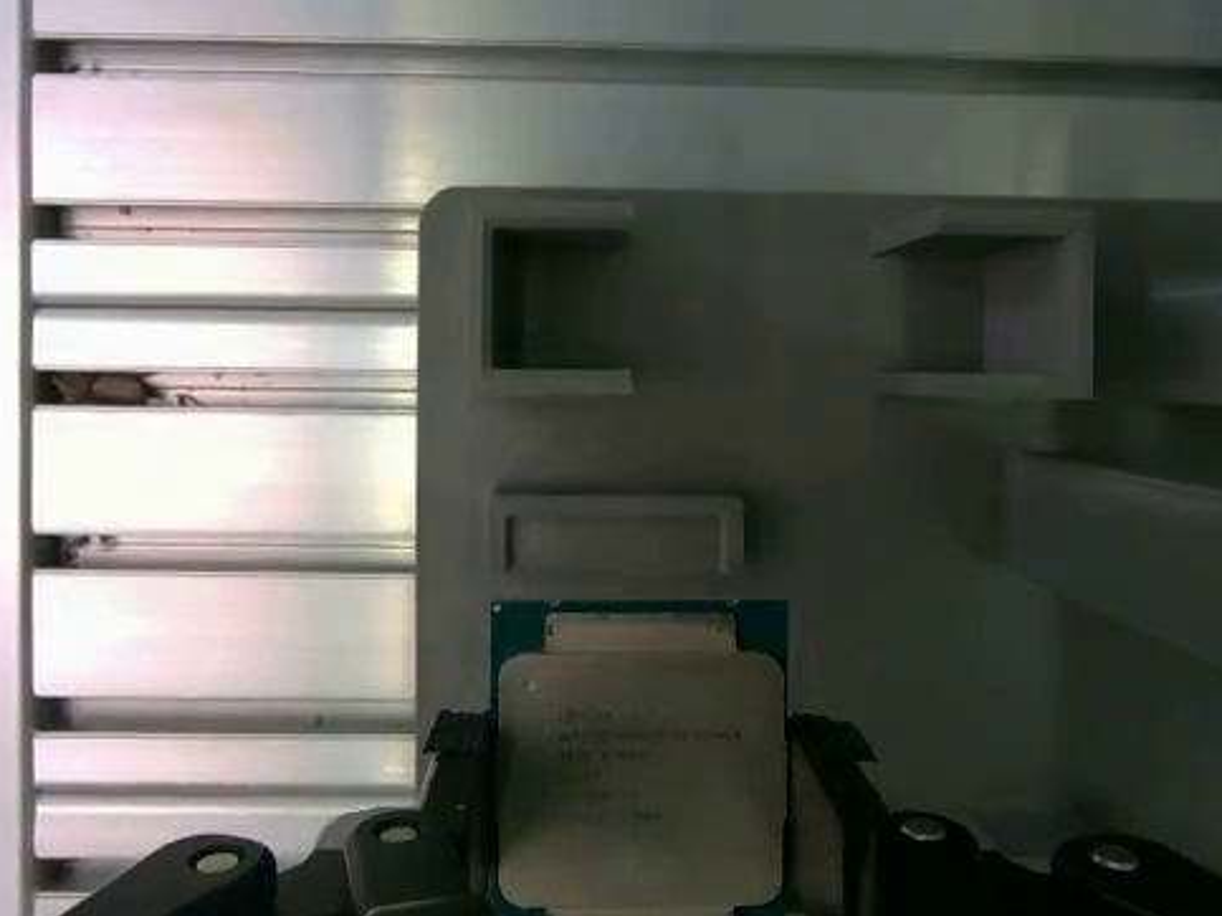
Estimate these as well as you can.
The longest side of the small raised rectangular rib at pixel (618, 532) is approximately 6cm.
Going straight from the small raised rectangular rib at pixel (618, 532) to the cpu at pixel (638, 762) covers 9cm.
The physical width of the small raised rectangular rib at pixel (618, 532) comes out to 2cm.
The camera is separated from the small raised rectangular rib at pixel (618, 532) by 23cm.
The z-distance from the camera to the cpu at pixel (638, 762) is 14cm.
